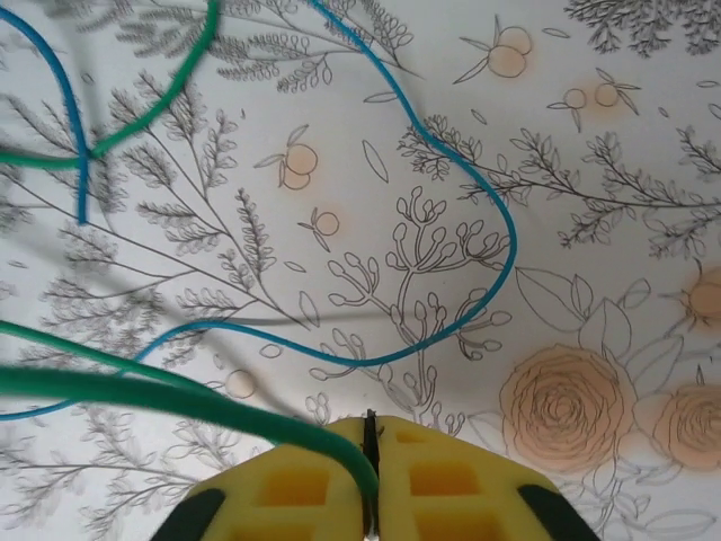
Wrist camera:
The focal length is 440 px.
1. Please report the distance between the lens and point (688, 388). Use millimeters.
Maybe 129 millimeters.
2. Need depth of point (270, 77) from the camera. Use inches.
5.1 inches from the camera.
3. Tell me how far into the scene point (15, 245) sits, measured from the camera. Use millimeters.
133 millimeters, roughly.
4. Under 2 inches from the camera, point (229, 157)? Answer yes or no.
no
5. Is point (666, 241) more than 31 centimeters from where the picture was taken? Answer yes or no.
no
